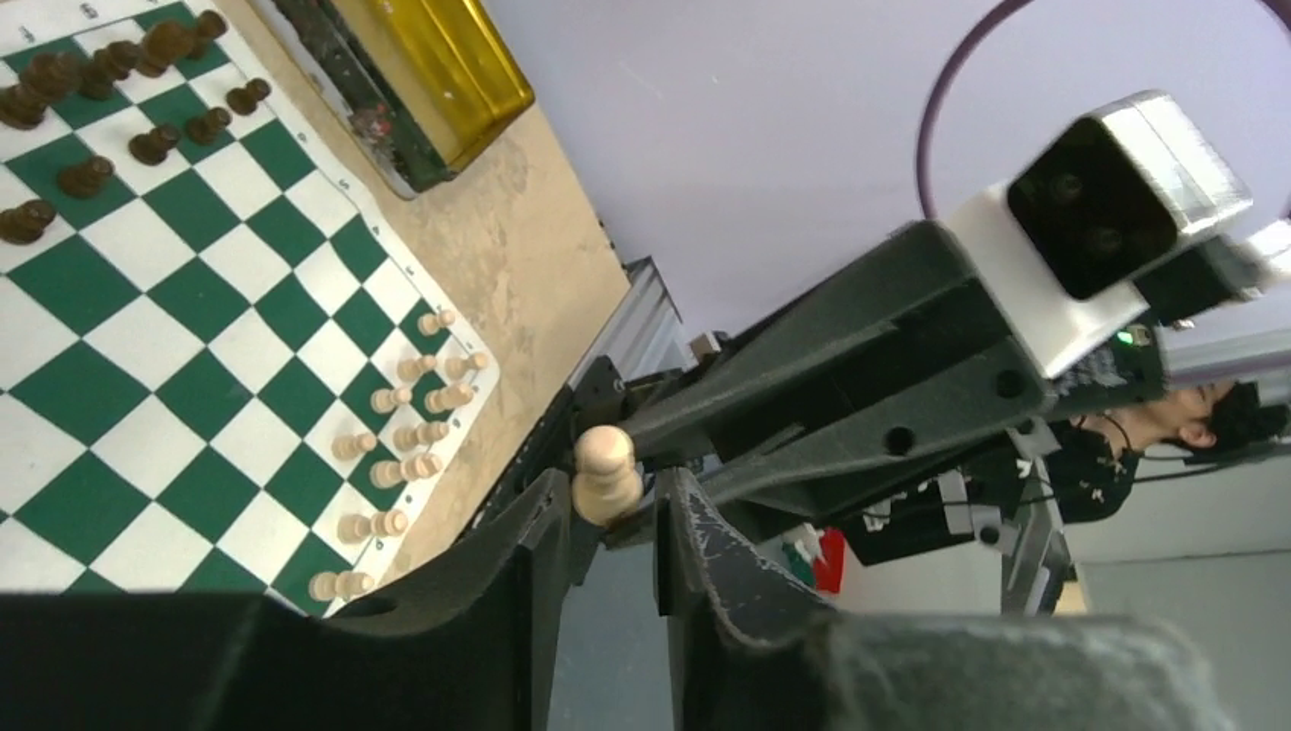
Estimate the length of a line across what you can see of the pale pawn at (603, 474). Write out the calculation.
Actual span: about 2.2 cm
Edges: (592, 429), (614, 519)
Span in the image = sqrt((614 - 592)^2 + (519 - 429)^2) = 93 px
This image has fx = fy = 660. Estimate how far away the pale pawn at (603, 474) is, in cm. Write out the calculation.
Distance = focal length * actual span / span in the image = 660 * 2.2 / 93 = 15.6 cm
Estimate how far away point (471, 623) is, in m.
0.067
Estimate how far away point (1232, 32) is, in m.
0.551
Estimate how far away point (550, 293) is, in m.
0.639
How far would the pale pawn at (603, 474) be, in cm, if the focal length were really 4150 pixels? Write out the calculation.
Distance = focal length * actual span / span in the image = 4150 * 2.2 / 93 = 98.2 cm
